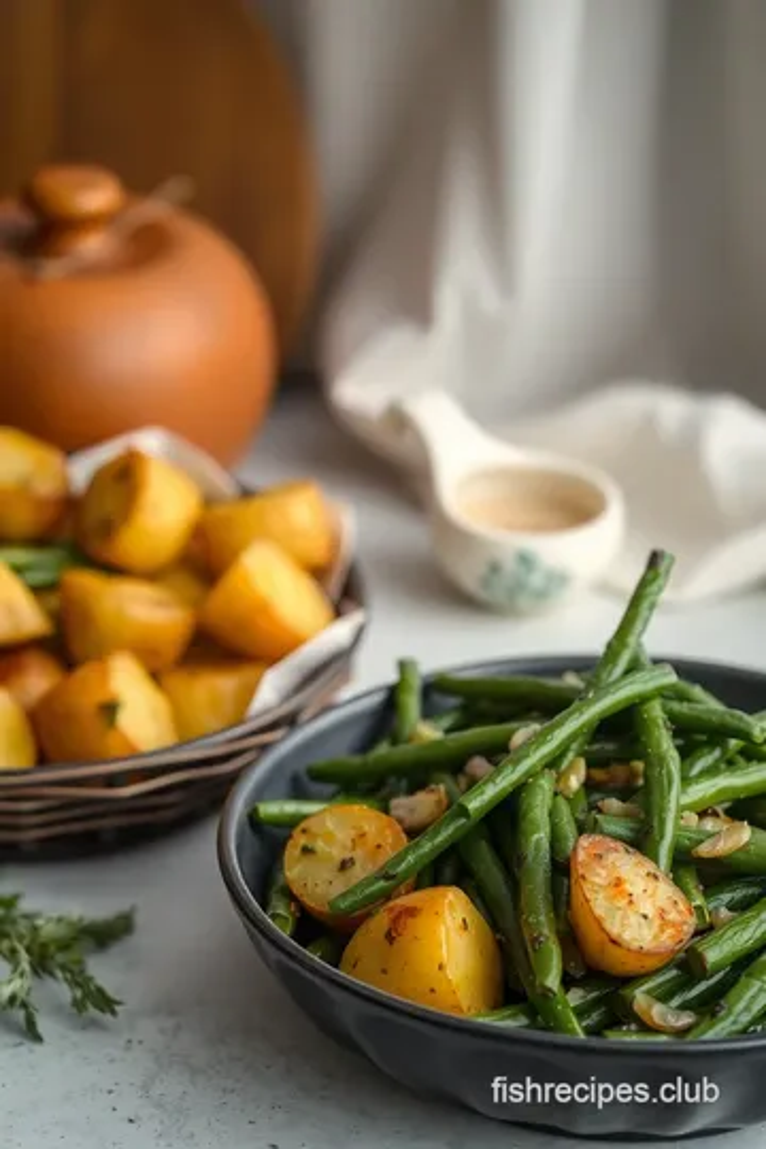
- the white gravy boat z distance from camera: 117 cm
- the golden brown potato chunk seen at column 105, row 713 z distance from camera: 95 cm
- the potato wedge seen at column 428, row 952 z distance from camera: 83 cm
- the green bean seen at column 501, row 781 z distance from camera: 86 cm
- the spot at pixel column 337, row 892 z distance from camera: 86 cm
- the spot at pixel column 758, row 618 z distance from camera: 115 cm
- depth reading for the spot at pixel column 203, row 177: 134 cm
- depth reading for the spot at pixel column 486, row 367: 131 cm
